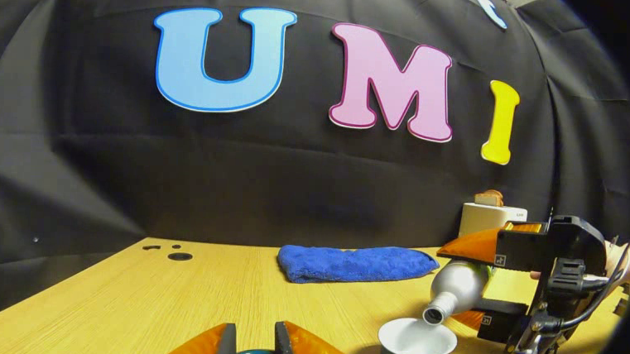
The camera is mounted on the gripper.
### Compute the depth of point (x=321, y=181) in camera coordinates. Measure in centimeters. Digits only.
61.4

### Camera distance of point (x=204, y=284) in centimeters? Digits only.
35.3

### Estimate the camera's range to point (x=271, y=151). Measure in centimeters. Digits only.
57.6

### How far does point (x=271, y=88) lie from the point of view of this shot in centimeters? Digits only.
55.0

### Find the depth of point (x=203, y=113). Measure in centimeters. Digits only.
52.5

### What's the as-the-crow-flies distance from point (x=203, y=113) to point (x=271, y=151) in centimeters? Digits only.
17.8

### So is point (x=193, y=59) further from the camera than 29 centimetres, would you say?
Yep

### Compute the depth of point (x=126, y=193) in camera coordinates. Measure in centimeters. Digits only.
50.7

